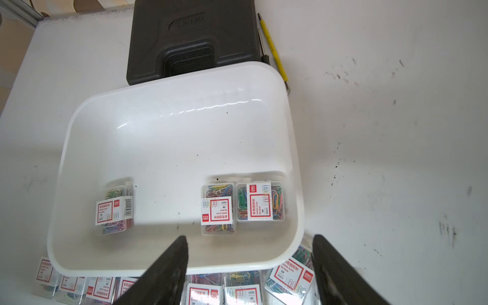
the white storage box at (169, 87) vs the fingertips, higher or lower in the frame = higher
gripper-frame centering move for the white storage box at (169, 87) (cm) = 12.5 to the left, then 5.0 up
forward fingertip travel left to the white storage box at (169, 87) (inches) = 8.7
